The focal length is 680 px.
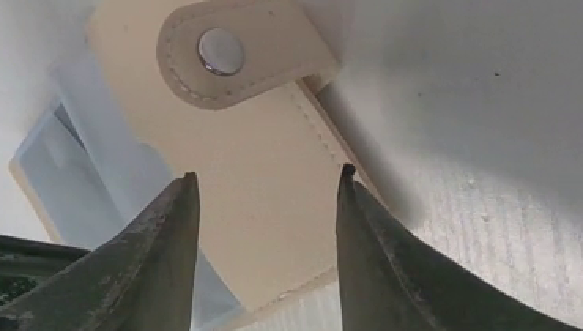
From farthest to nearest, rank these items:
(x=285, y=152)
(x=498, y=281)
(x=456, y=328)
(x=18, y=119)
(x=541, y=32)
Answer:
(x=18, y=119)
(x=285, y=152)
(x=498, y=281)
(x=541, y=32)
(x=456, y=328)

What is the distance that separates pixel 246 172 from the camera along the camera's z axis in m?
0.187

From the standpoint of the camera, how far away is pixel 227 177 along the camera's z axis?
19.0cm

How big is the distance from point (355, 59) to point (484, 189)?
4.1cm

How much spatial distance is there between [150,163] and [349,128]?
7.1cm

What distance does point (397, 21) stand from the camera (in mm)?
147

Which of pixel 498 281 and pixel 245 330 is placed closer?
pixel 498 281

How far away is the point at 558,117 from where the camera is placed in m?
0.133

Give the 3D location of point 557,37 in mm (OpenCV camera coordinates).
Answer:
(50, -24, 127)

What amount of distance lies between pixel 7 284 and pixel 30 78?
3.97 inches

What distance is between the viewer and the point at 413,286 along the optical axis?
0.291 feet

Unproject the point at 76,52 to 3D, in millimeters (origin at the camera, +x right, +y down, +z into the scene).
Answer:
(-75, -39, 233)

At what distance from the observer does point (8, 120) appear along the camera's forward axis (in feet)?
0.947

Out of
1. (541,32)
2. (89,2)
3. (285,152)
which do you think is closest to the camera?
(541,32)

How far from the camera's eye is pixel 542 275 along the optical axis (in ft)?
0.484

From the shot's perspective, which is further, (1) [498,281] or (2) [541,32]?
(1) [498,281]

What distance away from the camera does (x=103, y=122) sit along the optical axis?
0.220m

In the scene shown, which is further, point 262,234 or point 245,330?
point 245,330

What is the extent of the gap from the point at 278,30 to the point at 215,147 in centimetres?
4.9

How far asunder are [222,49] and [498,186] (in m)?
0.066

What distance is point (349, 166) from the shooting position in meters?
0.166

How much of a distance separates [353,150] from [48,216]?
17.0 centimetres

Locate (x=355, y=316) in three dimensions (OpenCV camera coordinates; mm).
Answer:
(10, 25, 115)
